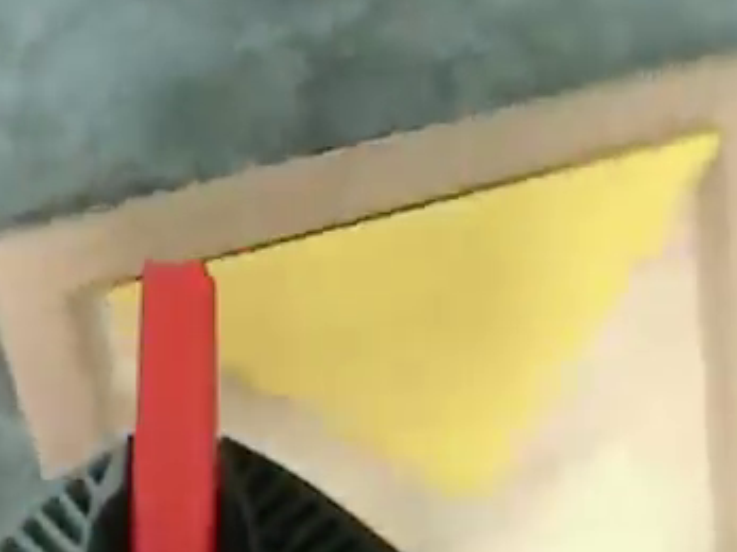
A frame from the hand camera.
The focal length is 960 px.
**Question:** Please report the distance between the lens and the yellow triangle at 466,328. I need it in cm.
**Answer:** 14.4 cm.

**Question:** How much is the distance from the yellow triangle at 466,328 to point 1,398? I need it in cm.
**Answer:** Estimated: 7.0 cm.

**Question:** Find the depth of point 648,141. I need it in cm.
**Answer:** It's roughly 14.9 cm from the lens.

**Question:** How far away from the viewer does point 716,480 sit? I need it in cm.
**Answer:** Depth: 16.1 cm.

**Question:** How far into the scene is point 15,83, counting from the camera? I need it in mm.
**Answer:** 132 mm from the camera.

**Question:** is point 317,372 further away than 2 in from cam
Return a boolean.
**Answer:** True

